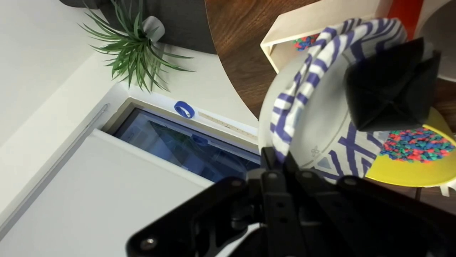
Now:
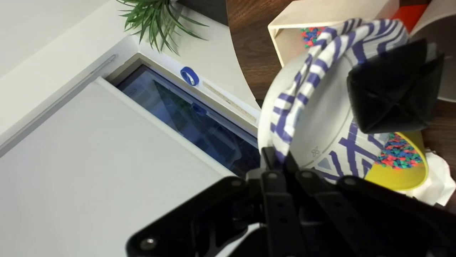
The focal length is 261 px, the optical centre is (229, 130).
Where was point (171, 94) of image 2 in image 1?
[169, 131]
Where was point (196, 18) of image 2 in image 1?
[180, 53]
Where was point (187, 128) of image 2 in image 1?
[189, 160]
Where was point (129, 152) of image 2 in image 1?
[138, 199]
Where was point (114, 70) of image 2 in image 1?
[108, 119]
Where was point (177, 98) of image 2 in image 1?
[176, 133]
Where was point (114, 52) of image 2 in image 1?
[106, 102]
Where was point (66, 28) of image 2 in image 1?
[54, 89]
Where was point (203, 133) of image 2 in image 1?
[207, 162]
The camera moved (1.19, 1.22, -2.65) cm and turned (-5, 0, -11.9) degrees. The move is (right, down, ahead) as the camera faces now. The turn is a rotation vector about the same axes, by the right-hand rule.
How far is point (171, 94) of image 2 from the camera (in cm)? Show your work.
Same point in image 1: (169, 131)
Lens distortion: small
Without the rotation = (169, 131) rotated by (5, 0, 11.9) degrees = (172, 96)
Shift in y = 96 - 94 = 2 px, too small to triangulate
Depth by eye ~ 148.0 cm
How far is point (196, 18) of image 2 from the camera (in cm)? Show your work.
Same point in image 1: (180, 53)
Lens distortion: small
Without the rotation = (180, 53) rotated by (5, 0, 11.9) degrees = (198, 19)
Shift in x = 198 - 196 = 2 px, too small to triangulate
Depth by eye ~ 121.4 cm
